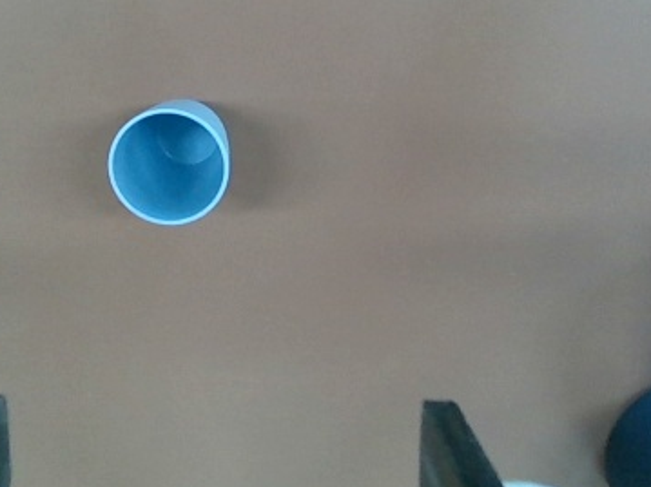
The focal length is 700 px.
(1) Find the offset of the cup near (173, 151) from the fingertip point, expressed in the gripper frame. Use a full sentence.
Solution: I can touch the cup near (173, 151) with my fingertips by moving 5.9 centimetres to the left, 2.3 centimetres up and 39.4 centimetres forward.
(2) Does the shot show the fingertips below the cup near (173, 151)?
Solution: Yes.
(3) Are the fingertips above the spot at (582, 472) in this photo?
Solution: Yes.
